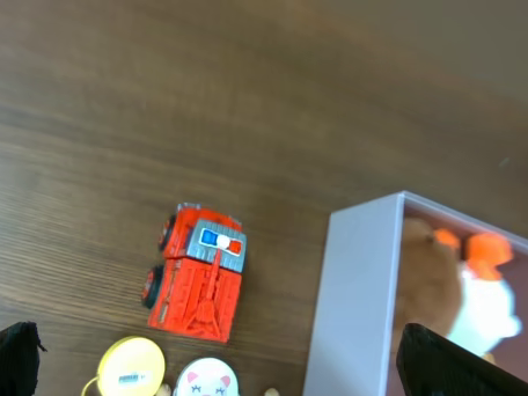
claw tip to the red-orange toy fire truck at pixel (192, 285) distance = 5.9 in.
gap fingertips the brown plush toy at pixel (430, 285) = 9.7 in.
